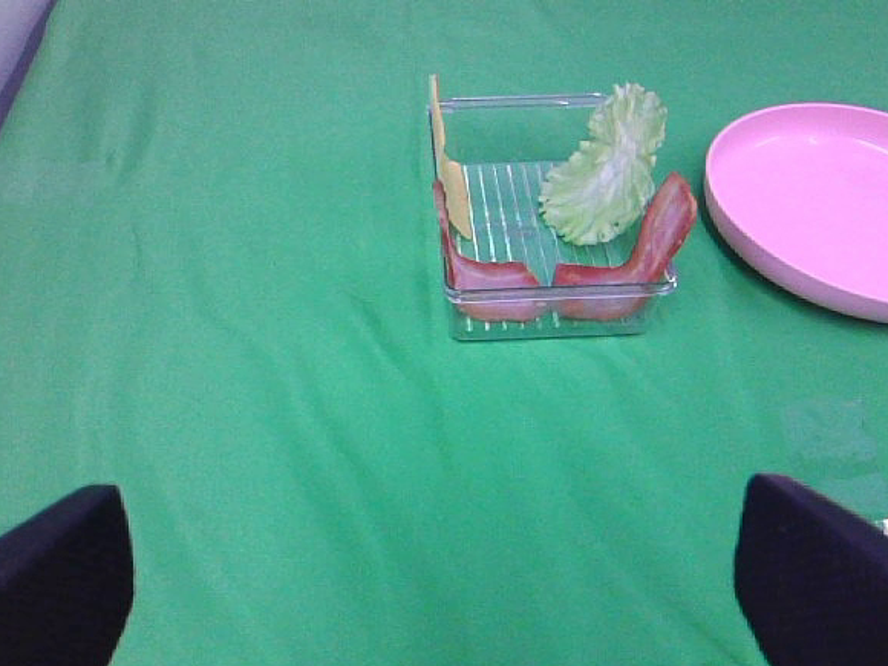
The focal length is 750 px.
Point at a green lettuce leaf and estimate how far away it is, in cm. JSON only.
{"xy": [597, 192], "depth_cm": 50.2}
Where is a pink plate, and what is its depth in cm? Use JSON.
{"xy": [815, 184], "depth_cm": 55.6}
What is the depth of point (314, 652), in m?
0.344
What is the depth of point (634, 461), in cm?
41.0
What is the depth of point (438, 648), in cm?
34.6
